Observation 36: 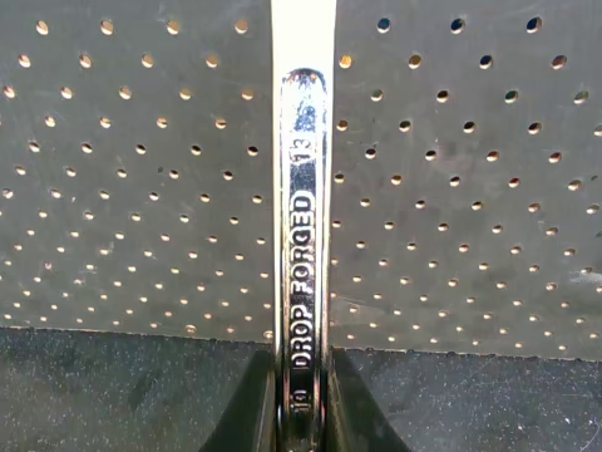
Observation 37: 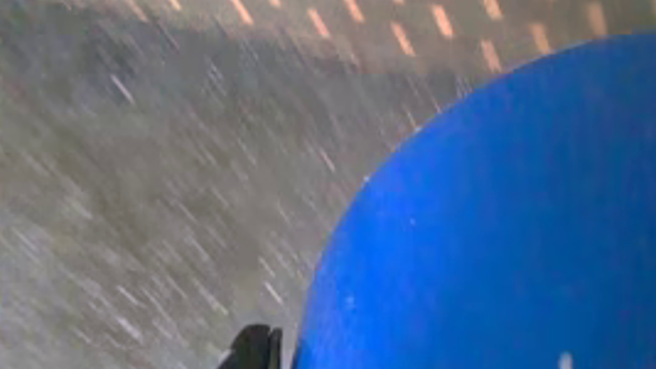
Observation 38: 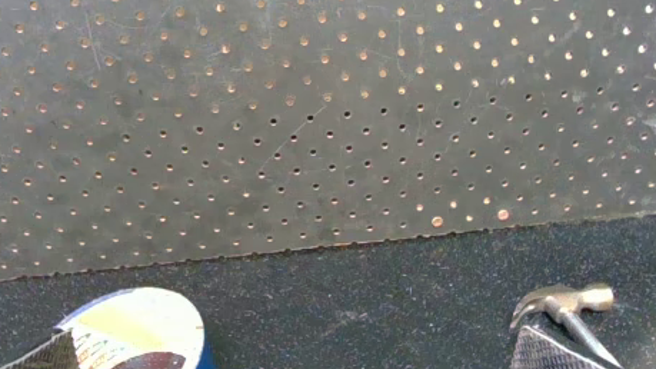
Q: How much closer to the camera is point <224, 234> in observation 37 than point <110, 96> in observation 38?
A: 69 mm.
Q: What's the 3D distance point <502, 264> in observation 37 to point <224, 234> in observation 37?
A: Around 177 mm.
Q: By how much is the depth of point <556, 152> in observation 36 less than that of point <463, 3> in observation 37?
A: 35 mm.
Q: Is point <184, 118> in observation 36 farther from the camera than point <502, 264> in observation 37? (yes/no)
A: Yes.
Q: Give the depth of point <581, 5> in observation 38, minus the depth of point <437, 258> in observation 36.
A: 92 mm.
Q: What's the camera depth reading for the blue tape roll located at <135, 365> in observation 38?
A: Around 267 mm.
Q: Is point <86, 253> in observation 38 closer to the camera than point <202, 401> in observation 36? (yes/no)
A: No.
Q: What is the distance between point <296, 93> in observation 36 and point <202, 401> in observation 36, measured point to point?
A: Around 232 mm.
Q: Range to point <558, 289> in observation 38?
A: Around 300 mm.
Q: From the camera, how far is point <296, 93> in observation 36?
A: Around 70 mm.
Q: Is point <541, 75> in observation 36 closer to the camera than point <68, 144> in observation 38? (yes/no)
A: Yes.
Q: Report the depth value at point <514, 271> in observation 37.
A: Around 62 mm.
